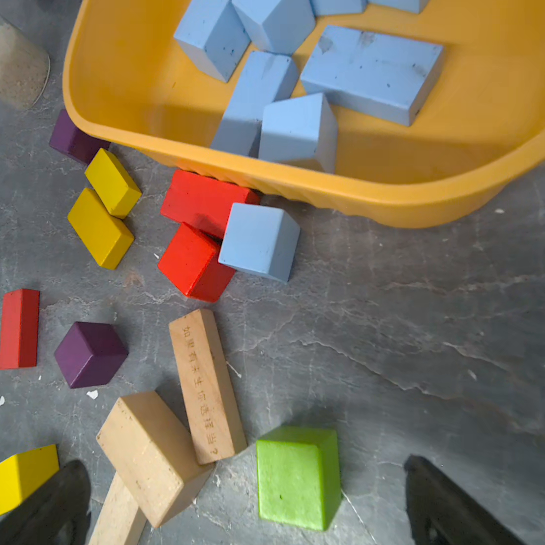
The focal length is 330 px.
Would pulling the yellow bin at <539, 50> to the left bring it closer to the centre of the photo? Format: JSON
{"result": "yes"}
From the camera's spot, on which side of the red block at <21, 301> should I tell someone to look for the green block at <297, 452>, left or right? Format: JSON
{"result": "right"}
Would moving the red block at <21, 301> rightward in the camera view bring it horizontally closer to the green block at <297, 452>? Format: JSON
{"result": "yes"}
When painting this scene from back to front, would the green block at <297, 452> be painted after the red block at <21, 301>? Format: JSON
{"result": "yes"}
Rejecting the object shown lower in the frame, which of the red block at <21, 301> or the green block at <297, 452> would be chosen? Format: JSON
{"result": "the red block"}
